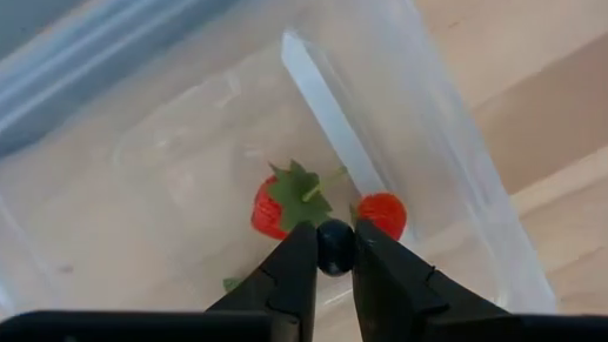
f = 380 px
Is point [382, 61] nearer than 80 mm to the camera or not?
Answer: nope
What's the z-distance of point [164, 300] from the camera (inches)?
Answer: The camera is 8.1 in from point [164, 300].
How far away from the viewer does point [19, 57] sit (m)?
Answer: Roughly 0.186 m from the viewpoint.
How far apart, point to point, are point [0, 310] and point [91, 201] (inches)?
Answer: Around 3.5 in, point to point.
